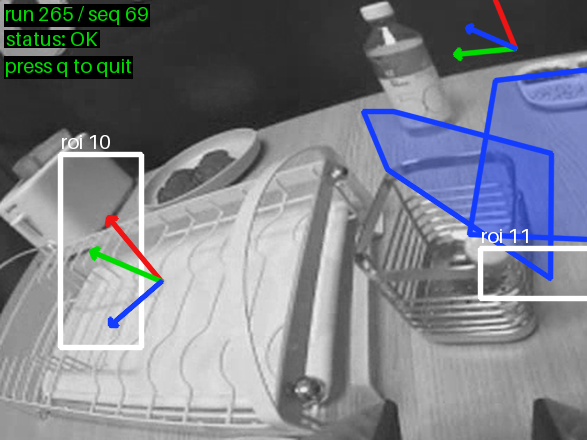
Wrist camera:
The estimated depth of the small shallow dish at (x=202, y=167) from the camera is 64.2 cm.
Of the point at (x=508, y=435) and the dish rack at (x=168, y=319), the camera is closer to the point at (x=508, y=435).
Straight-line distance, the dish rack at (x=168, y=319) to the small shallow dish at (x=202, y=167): 30.3 cm.
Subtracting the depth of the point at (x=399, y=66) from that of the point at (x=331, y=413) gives -17.8 cm.
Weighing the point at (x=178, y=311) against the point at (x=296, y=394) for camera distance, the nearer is the point at (x=296, y=394).
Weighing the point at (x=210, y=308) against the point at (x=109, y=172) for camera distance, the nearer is the point at (x=210, y=308).
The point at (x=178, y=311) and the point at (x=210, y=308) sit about 4.1 cm from each other.
